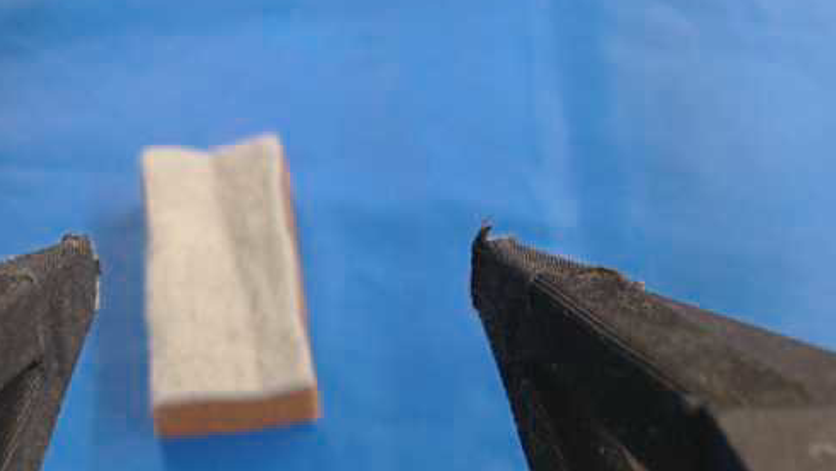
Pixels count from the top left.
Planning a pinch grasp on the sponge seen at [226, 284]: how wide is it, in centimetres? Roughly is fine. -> ~5 centimetres
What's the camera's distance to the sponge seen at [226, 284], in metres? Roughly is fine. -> ~0.37 metres
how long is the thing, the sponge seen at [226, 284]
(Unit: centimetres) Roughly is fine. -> ~10 centimetres
